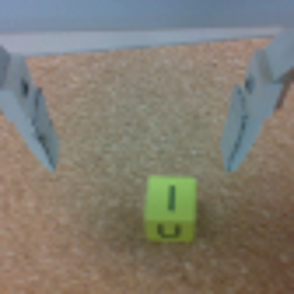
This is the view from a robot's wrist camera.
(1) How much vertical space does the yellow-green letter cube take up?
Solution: It stands 3.6 centimeters high.
